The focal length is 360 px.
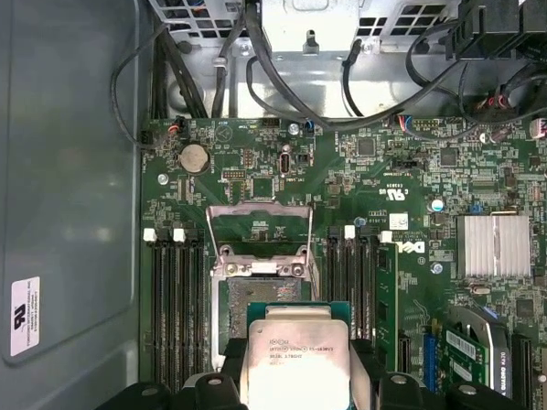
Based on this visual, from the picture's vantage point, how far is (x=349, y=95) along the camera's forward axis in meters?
0.265

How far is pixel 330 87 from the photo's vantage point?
274 mm

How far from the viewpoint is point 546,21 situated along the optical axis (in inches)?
7.27

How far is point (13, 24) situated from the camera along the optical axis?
0.138 meters

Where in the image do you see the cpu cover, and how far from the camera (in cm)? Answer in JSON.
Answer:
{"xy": [259, 210], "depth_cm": 26.0}

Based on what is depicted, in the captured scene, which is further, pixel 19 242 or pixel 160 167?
pixel 160 167

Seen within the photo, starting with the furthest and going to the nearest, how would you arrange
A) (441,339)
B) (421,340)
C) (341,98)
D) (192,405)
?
(341,98) → (421,340) → (441,339) → (192,405)

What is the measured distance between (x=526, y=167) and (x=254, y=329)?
0.738ft

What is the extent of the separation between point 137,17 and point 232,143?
114 millimetres

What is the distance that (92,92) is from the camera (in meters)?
0.203

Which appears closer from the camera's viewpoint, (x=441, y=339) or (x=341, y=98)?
(x=441, y=339)

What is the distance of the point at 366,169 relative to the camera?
258 millimetres

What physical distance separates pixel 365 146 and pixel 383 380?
0.180 m

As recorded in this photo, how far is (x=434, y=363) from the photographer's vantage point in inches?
9.31

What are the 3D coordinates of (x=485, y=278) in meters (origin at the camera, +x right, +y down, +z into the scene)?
(0.148, 0.051, 0.249)

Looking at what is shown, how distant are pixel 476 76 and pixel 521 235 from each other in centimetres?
11.6

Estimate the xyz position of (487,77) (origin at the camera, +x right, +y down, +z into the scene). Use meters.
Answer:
(0.153, -0.091, 0.257)

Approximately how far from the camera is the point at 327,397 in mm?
149
